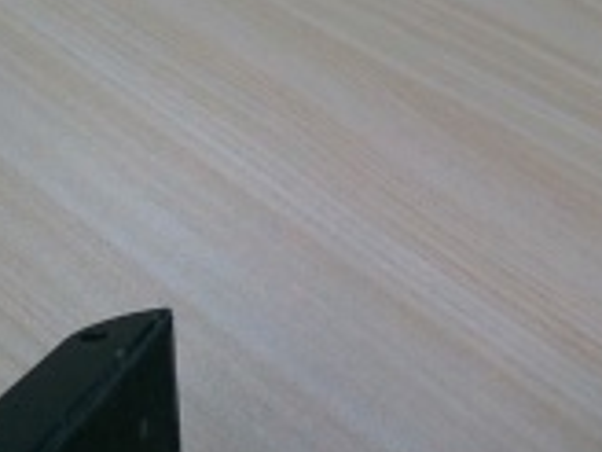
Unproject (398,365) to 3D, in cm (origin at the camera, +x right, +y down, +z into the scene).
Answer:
(1.8, 2.6, 14.5)

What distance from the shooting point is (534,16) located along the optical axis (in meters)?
0.218

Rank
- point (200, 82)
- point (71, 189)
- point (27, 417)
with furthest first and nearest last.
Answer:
point (200, 82)
point (71, 189)
point (27, 417)

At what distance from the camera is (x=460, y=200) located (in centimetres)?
17.2

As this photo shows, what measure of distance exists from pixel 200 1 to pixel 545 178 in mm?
97

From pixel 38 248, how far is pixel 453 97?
9.9 centimetres

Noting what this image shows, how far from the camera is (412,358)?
146mm

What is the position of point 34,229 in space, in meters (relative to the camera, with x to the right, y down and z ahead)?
(-0.050, 0.001, 0.161)

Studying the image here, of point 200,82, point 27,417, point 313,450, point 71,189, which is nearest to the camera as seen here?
point 27,417

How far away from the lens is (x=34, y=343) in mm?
145

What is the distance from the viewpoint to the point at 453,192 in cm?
17.3

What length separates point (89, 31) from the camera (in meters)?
0.200

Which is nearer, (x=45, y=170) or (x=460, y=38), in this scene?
(x=45, y=170)

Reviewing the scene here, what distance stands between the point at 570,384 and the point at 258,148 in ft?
0.271

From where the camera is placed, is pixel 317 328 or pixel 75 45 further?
pixel 75 45

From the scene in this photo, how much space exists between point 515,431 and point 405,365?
2.3 centimetres

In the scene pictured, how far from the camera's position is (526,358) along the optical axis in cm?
14.7

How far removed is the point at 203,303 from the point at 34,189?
0.144 feet

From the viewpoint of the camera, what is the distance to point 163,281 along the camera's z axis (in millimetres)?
155

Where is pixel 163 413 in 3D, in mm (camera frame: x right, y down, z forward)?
(-15, 21, 92)

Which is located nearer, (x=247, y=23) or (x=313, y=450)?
(x=313, y=450)

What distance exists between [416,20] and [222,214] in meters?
0.083

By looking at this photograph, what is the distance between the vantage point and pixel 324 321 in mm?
150
